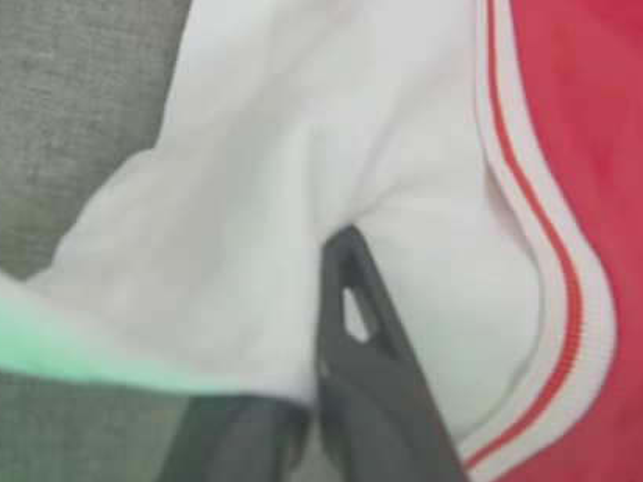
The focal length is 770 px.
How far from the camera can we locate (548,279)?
146 mm

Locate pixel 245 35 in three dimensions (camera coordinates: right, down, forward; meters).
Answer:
(-0.015, -0.040, 0.145)

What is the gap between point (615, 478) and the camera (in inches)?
7.21

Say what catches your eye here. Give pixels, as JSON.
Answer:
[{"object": "white sleeve", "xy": [294, 103]}]

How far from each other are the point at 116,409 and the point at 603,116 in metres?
0.14

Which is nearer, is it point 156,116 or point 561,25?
point 156,116

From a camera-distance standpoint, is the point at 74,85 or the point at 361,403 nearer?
the point at 361,403

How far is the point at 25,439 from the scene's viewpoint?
12.6 cm

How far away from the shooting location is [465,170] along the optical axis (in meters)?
0.15

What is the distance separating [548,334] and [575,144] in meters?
0.06

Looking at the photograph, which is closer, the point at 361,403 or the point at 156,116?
the point at 361,403

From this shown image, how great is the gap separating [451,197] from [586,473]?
0.242 feet

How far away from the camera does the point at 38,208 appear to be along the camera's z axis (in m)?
0.13

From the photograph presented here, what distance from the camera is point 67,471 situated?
5.07 inches

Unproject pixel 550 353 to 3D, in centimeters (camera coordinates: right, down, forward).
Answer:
(4.1, 2.0, 14.3)

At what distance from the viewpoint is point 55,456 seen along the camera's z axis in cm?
12.8

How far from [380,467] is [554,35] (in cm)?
14.8

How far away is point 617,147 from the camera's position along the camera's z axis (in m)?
0.20
